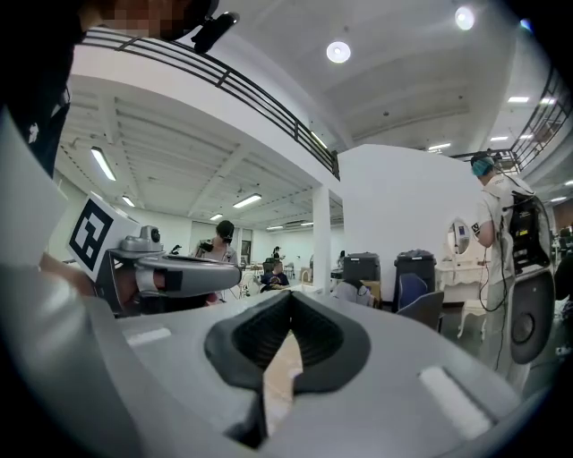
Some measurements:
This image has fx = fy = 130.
What's the depth of the spot at column 237, row 204 in this frame? Report lengths in m. No need to be exact. Reply in plain English.
In camera coordinates, the spot at column 237, row 204 has a depth of 3.4 m.

How far does the spot at column 389, row 241 lie from the point of view of this shot? Report lengths in m. No need to be exact. Reply in plain English.
Seen from the camera, the spot at column 389, row 241 lies at a depth of 2.3 m.

What distance is the spot at column 203, row 292 from the camera at? Report lengths in m. No need to be exact. Reply in plain English.
The depth of the spot at column 203, row 292 is 0.1 m.

Camera distance of the spot at column 368, row 233? Report lengths in m. No need to be exact. Reply in plain English.
The distance from the camera to the spot at column 368, row 233 is 2.6 m.

Is the spot at column 378, row 222 or is the spot at column 345, row 165 the farther one from the camera? Reply in plain English.
Of the spot at column 378, row 222 and the spot at column 345, row 165, the one sitting further away is the spot at column 345, row 165.

Where along the depth axis is the spot at column 373, row 190, counting from the camera? Report lengths in m. No need to be exact. Reply in plain English.
The z-distance from the camera to the spot at column 373, row 190 is 2.7 m.

Could you tell me how far apart the spot at column 378, row 222 and the spot at column 203, row 292 really are? Report lengths in m. No need to be exact. Reply in plain English.
The vector from the spot at column 378, row 222 to the spot at column 203, row 292 has a length of 3.1 m.

